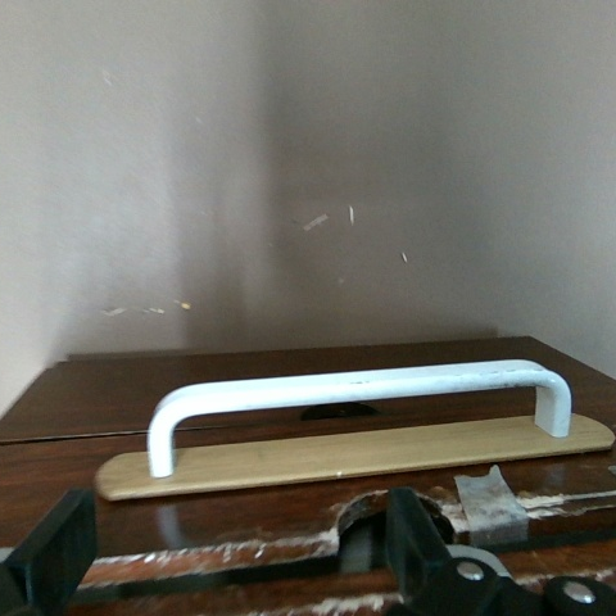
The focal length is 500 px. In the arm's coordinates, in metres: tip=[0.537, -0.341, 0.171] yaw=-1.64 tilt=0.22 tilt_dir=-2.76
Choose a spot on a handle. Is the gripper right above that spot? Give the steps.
Handle: at (256, 394)
Where the gripper would land: (238, 467)
Gap right in the picture ≈ 0.008 m
Gap up in the picture ≈ 0.027 m
Picture right, in the arm's axes = (cos(yaw), sin(yaw)) = (cos(-1.64), sin(-1.64)) = (-0.069, -0.998)
Picture up, in the arm's axes = (-sin(yaw), cos(yaw)) = (0.998, -0.069)
Move = gap right * picture right + gap up * picture up = 0.008 * (-0.069, -0.998) + 0.027 * (0.998, -0.069) = (0.026, -0.010) m
Target = tip + move = (0.537, -0.341) + (0.026, -0.010) = (0.563, -0.351) m
Distance to move = sqrt(0.026^2 + (-0.010)^2) = 0.028 m
Lined up (within 0.02 m)? 0.028 >= 0.02, so no
